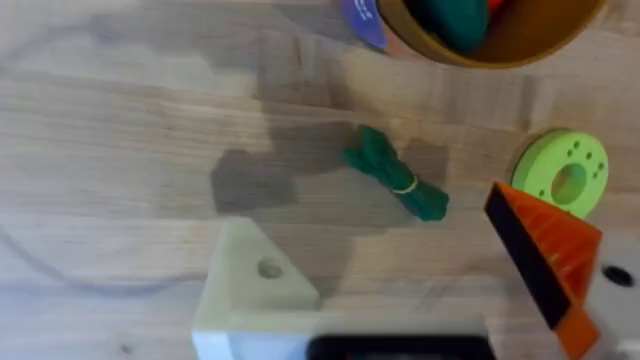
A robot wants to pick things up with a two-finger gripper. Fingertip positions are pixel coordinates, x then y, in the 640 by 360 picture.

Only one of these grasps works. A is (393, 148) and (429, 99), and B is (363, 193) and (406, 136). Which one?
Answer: B

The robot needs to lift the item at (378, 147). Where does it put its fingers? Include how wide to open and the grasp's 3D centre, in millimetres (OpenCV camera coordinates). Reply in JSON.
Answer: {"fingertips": [[376, 199], [411, 153]], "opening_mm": 45, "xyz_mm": [60, -5, 286]}

